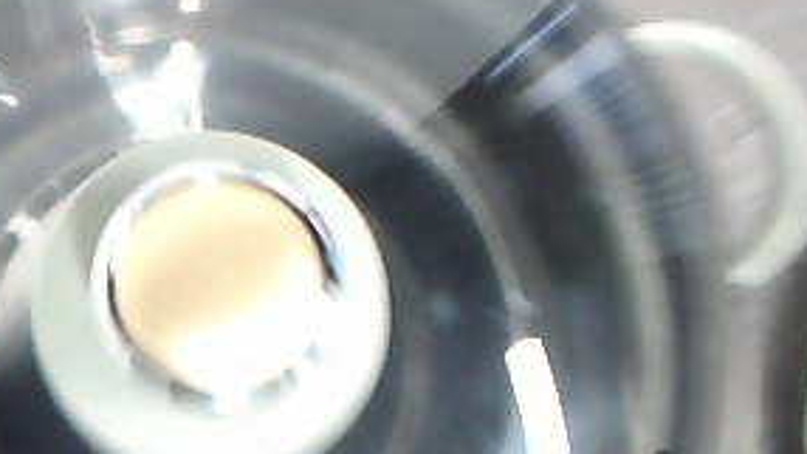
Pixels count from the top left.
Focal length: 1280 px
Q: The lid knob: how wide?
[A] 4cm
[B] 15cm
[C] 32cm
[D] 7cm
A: A
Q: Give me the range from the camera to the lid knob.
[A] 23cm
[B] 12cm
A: A
